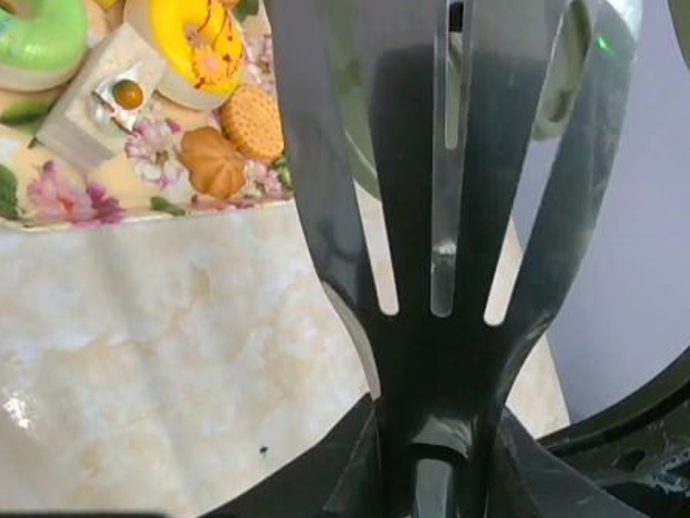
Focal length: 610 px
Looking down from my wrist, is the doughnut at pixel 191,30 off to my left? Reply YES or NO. YES.
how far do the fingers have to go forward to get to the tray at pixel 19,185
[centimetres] 14.7 centimetres in the pointing direction.
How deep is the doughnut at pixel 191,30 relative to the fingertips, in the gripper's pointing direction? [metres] 0.260 metres.
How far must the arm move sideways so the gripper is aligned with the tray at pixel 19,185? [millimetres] It's 191 millimetres left.
